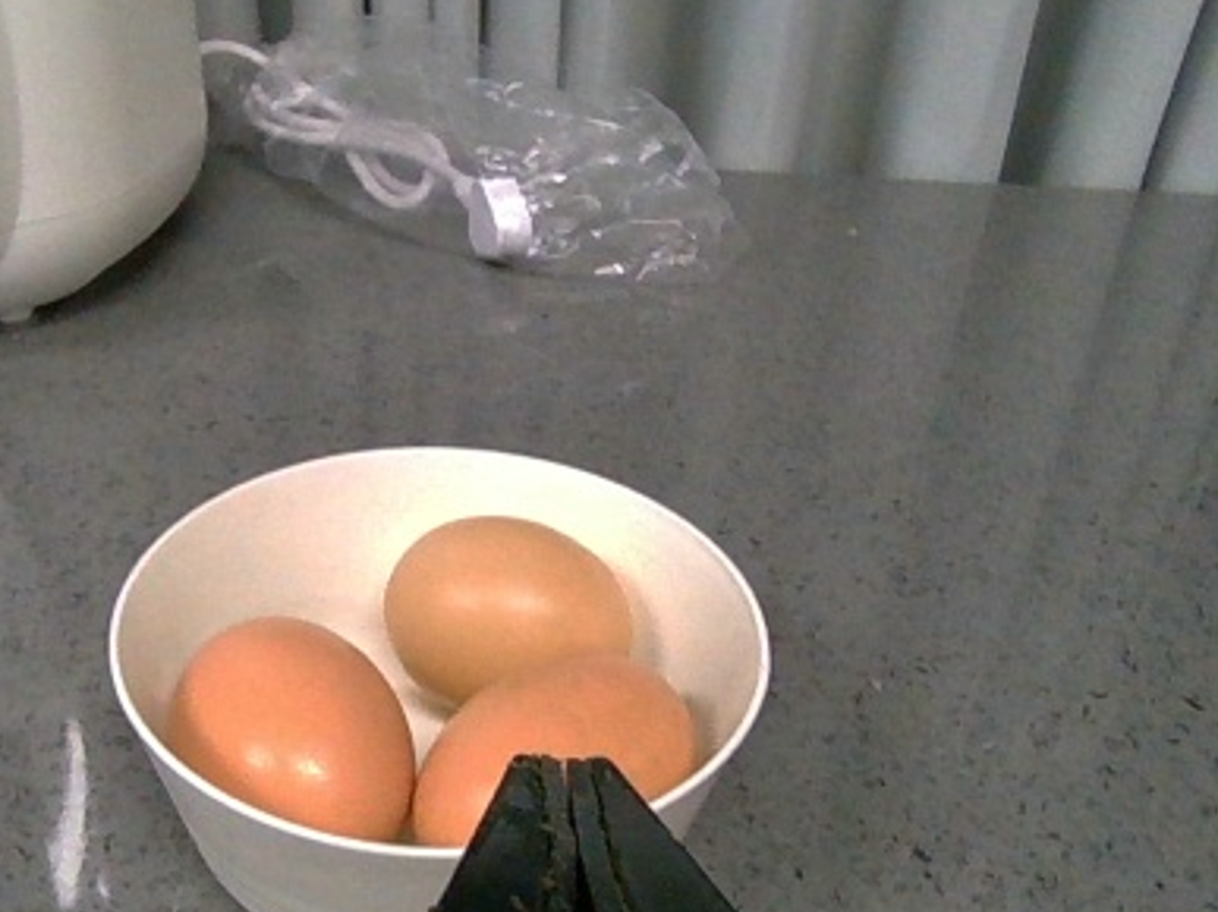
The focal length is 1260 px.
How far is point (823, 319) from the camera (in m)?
0.474
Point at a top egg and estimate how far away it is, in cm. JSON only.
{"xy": [495, 599], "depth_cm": 24.6}
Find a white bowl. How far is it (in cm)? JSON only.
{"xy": [306, 542], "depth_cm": 27.1}
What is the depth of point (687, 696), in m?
0.246
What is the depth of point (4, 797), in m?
0.252
